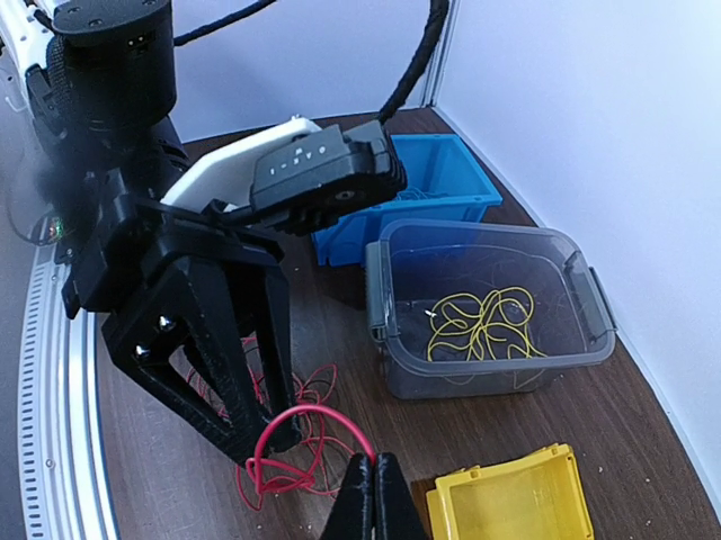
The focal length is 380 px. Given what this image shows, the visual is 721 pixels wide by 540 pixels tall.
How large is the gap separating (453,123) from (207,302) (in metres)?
0.811

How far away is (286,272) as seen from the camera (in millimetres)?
501

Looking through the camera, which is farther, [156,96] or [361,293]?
[361,293]

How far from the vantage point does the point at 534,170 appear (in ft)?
2.088

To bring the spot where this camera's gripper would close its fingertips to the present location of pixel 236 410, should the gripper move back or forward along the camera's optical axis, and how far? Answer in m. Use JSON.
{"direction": "forward", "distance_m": 0.034}

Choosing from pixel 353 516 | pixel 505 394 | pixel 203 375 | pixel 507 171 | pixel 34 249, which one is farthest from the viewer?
pixel 507 171

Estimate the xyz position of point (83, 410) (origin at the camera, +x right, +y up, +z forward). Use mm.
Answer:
(-331, -168, 342)

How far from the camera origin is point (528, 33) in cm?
53.9

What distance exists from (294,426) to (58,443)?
39.2 centimetres

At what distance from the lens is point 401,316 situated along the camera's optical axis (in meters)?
0.472

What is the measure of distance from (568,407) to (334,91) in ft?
2.397

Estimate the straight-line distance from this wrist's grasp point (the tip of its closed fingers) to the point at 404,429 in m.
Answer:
0.324

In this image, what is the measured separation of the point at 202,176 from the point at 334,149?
0.183ft

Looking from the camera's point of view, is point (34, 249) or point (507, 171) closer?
point (34, 249)

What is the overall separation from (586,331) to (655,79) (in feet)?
1.153

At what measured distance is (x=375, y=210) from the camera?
43.2 cm

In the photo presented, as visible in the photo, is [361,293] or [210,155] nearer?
[210,155]

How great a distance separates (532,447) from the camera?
1.261 feet

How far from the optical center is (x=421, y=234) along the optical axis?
1.327 ft

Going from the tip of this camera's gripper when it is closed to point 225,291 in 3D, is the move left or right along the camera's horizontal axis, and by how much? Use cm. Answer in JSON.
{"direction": "left", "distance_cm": 5.4}

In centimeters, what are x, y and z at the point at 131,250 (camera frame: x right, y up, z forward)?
(-8.5, 0.6, 12.0)

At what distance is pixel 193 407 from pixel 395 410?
12.03 inches

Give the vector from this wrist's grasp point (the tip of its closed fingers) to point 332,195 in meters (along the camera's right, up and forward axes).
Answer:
(-0.013, 0.080, 0.039)

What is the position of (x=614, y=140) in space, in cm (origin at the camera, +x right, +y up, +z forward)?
(36.7, 18.8, 46.1)

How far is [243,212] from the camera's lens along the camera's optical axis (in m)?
0.152

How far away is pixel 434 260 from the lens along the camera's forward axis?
0.435m

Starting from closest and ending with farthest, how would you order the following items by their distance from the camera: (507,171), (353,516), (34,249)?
1. (353,516)
2. (34,249)
3. (507,171)
